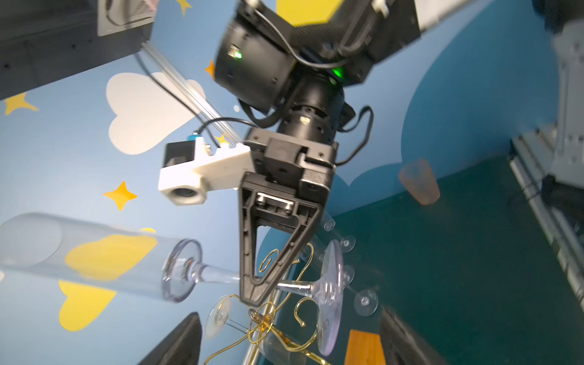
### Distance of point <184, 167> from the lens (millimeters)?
Looks like 157 mm.

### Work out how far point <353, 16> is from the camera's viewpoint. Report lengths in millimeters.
Point <353, 16> sits about 165 mm away.

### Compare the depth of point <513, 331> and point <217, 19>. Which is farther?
Point <217, 19> is farther.

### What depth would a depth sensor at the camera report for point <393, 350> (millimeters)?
Close to 81 mm.

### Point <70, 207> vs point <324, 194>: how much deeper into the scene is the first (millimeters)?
by 328 mm

